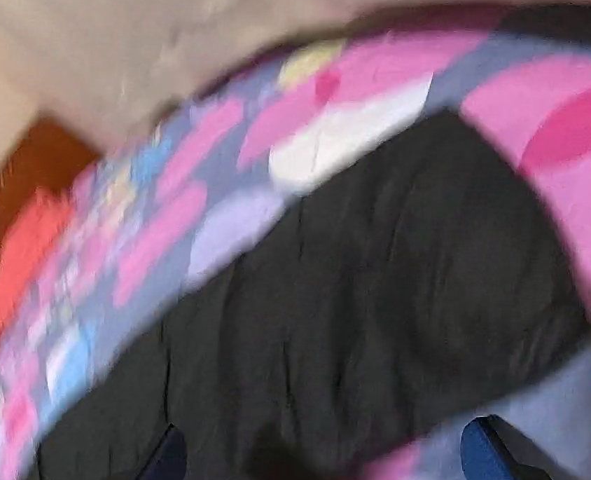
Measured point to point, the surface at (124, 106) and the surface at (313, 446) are 30.3 inches apart.
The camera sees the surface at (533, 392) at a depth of 3.8 inches.
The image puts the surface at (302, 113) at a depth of 12.3 inches.
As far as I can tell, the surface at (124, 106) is 29.2 inches from the camera.
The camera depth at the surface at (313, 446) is 5.0 inches.
